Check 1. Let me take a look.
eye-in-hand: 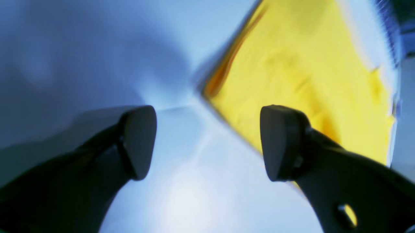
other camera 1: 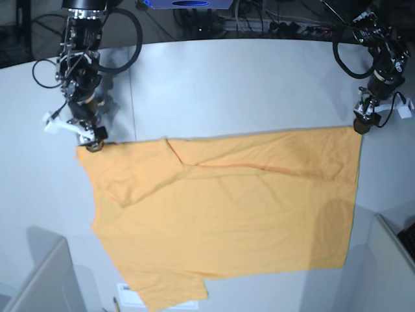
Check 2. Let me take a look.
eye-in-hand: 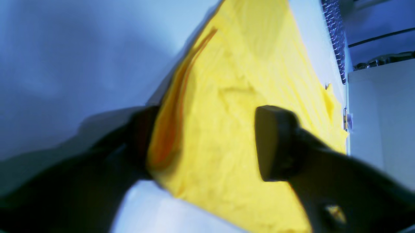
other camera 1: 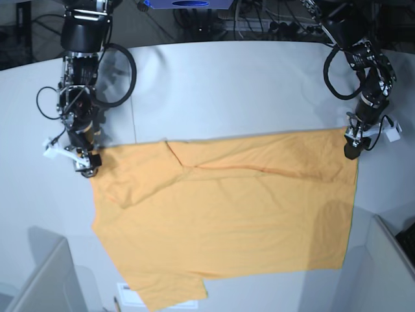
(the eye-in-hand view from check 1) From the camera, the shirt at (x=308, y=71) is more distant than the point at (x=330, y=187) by 20.4 centimeters.
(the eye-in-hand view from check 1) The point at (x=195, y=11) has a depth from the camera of 15.9 centimeters.
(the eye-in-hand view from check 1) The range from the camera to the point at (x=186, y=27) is 15.2 centimeters.
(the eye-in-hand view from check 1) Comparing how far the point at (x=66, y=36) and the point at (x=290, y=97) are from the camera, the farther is the point at (x=290, y=97).
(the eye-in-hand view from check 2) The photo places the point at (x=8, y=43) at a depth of 6.3 centimeters.
